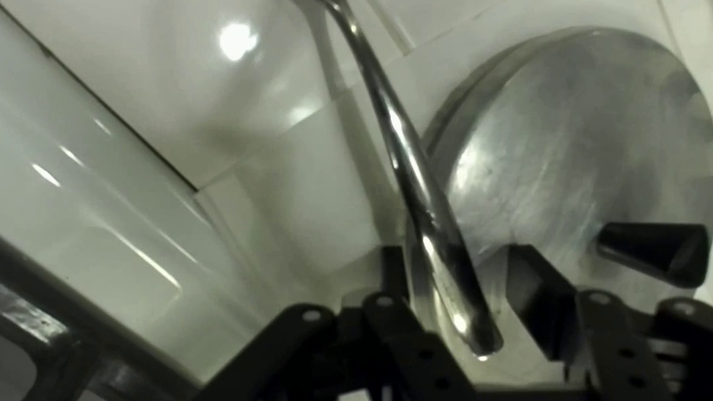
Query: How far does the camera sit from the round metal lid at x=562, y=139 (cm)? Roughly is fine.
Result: It's 17 cm away.
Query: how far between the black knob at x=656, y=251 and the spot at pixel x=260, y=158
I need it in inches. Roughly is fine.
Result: roughly 5 in
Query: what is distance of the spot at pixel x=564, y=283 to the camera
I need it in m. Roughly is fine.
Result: 0.14 m, roughly.
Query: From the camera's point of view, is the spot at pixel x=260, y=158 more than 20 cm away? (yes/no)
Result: no
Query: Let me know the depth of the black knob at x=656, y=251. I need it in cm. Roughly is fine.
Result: 17 cm, roughly.
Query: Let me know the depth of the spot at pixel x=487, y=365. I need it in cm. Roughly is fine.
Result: 18 cm.
